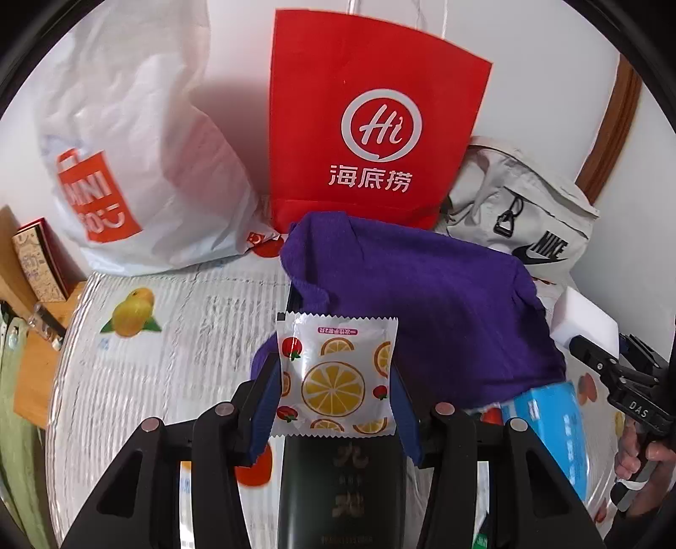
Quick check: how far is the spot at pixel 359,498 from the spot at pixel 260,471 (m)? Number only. 0.092
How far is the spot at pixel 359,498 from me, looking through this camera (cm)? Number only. 11.8
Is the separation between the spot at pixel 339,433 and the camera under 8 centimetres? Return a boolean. False
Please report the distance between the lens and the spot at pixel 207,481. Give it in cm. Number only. 4.6
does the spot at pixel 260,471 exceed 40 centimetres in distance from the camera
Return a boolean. False
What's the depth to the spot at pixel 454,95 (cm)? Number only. 18.9
